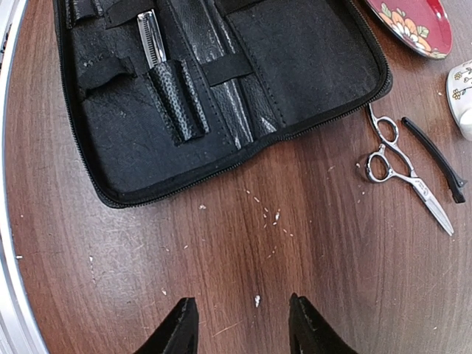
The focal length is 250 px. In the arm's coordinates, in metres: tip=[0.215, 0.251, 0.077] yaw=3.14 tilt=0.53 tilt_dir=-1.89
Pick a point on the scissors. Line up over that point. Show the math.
Scissors: pixel (420, 187)
Where the gripper would land: (225, 267)
Gap right in the picture ~ 0.169 m
Gap up in the picture ~ 0.048 m
Picture right, in the arm's axes = (cos(yaw), sin(yaw)) = (cos(3.14), sin(3.14)) = (-1.000, 0.002)
Picture up, in the arm's axes = (-sin(yaw), cos(yaw)) = (-0.002, -1.000)
Move = gap right * picture right + gap up * picture up = 0.169 * (-1.000, 0.002) + 0.048 * (-0.002, -1.000) = (-0.169, -0.048) m
Goal = tip + move = (0.215, 0.251) + (-0.169, -0.048) = (0.046, 0.203) m
Distance to move = sqrt((-0.169)**2 + (-0.048)**2) = 0.176 m
Lined up before moving (within 0.02 m)? 0.176 >= 0.02, so no
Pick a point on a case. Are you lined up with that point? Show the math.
Case: pixel (258, 71)
Where the gripper would land: (225, 267)
Gap right in the picture ~ 0.022 m
Gap up in the picture ~ 0.128 m
Picture right, in the arm's axes = (cos(yaw), sin(yaw)) = (cos(3.14), sin(3.14)) = (-1.000, 0.002)
Picture up, in the arm's axes = (-sin(yaw), cos(yaw)) = (-0.002, -1.000)
Move = gap right * picture right + gap up * picture up = 0.022 * (-1.000, 0.002) + 0.128 * (-0.002, -1.000) = (-0.022, -0.128) m
Goal = tip + move = (0.215, 0.251) + (-0.022, -0.128) = (0.193, 0.123) m
Distance to move = sqrt((-0.022)**2 + (-0.128)**2) = 0.130 m
Lined up (within 0.02 m)? 0.130 >= 0.02, so no
